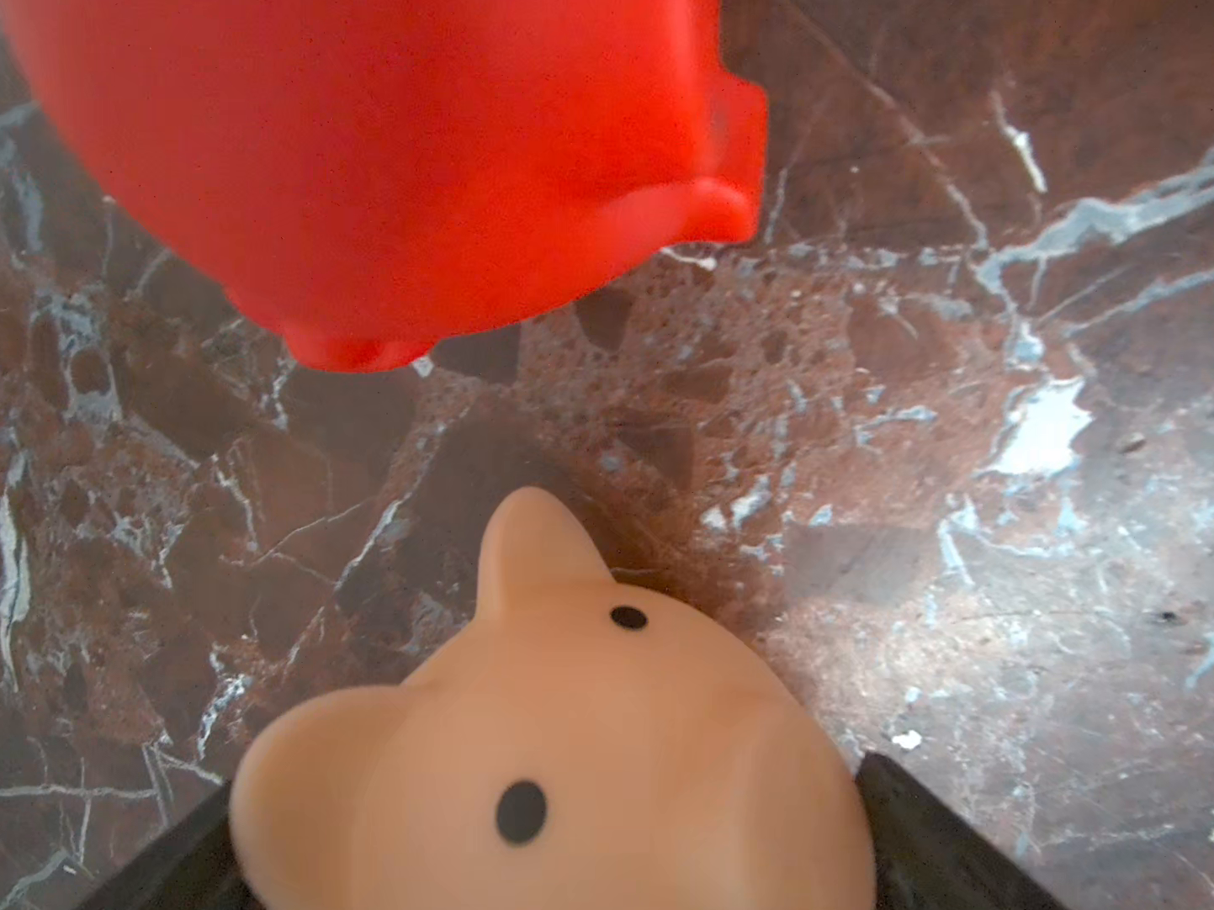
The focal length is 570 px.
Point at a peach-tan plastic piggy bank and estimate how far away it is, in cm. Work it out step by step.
Position in the image: (588, 803)
Opposite edges: (263, 731), (822, 731)
Apparent size = 822 − 263 = 559 px
Physical size ≈ 8.1 cm
Depth = focal length × physical size ÷ apparent size = 570 × 8.1 ÷ 559 = 8.3 cm
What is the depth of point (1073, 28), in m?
0.103
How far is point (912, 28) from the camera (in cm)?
11.0
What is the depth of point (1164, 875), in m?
0.136
